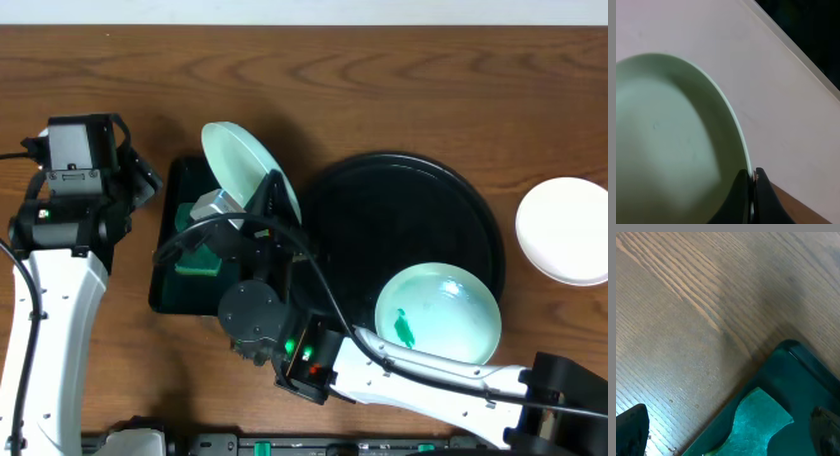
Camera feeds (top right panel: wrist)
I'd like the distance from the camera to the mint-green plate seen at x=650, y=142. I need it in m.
0.147 m or so.
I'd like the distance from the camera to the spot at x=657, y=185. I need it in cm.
Depth: 14.2 cm.
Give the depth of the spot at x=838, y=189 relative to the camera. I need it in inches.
Estimated at 27.4 in.
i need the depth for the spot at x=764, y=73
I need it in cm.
Depth: 52.9 cm.
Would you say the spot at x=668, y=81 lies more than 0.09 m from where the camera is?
Yes.
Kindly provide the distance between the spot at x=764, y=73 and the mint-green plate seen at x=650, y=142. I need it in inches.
It comes to 16.9 in.
